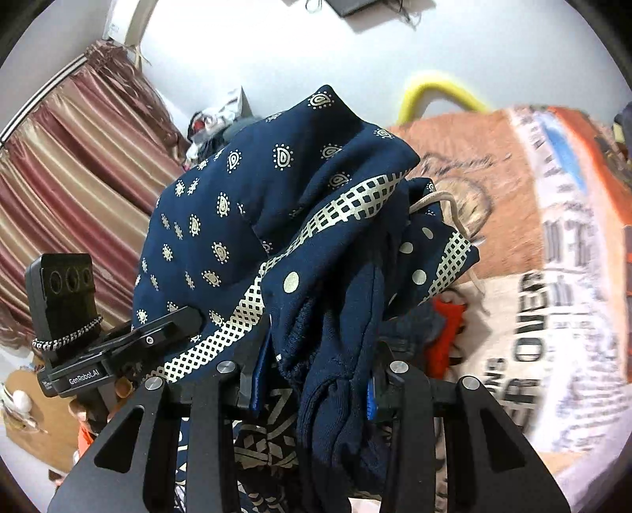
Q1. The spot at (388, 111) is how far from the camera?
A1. 40.5 in

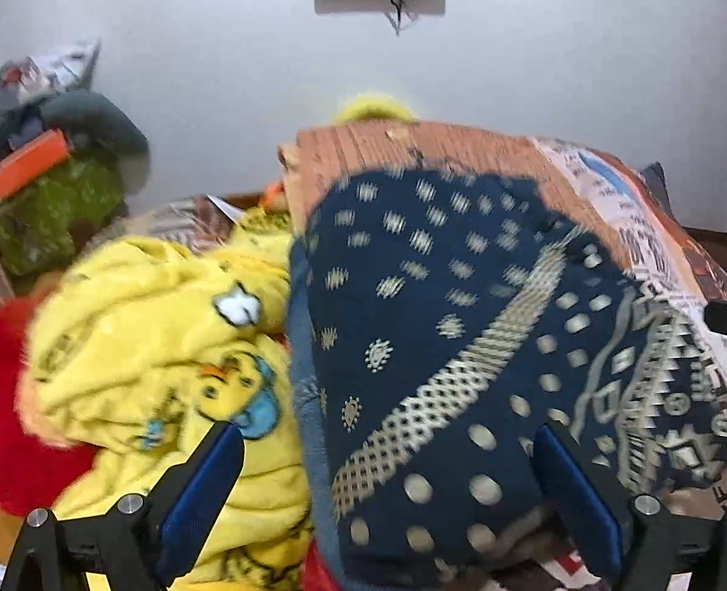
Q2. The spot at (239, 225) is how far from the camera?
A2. 18.0 in

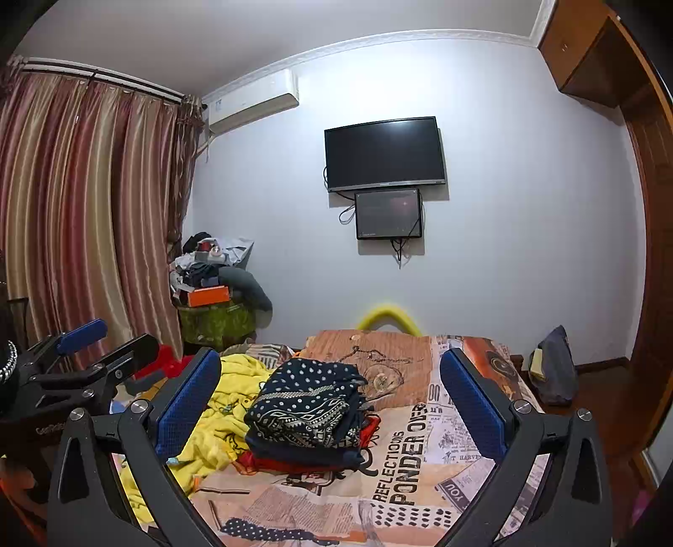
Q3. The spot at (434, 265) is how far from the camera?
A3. 57.2 in

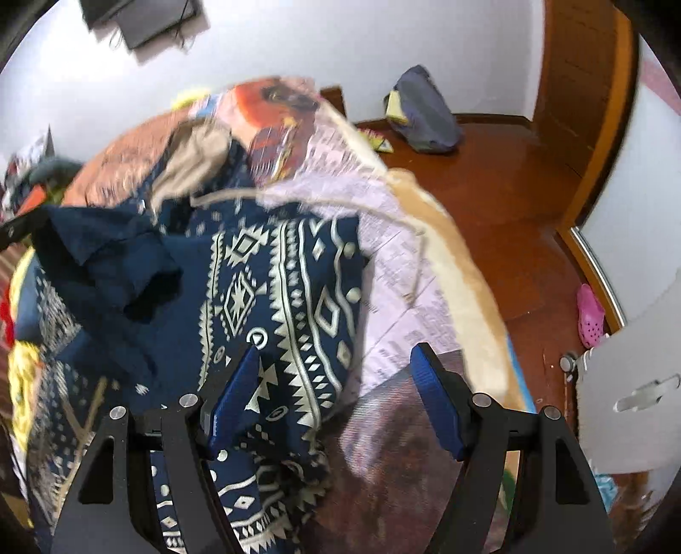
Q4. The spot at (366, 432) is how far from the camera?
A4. 4.8 in

